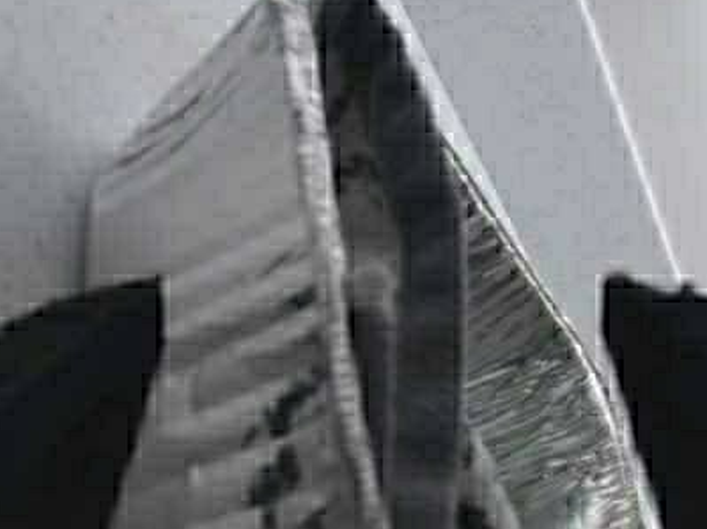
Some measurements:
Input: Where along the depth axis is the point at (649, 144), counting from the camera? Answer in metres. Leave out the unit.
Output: 0.685
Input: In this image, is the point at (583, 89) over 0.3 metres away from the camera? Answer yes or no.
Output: yes
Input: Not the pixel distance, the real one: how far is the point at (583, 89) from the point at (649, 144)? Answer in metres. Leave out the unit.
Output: 0.063
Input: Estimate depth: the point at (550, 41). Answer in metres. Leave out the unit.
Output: 0.624
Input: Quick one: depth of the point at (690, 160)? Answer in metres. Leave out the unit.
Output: 0.696
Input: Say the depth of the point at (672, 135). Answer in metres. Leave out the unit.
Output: 0.681
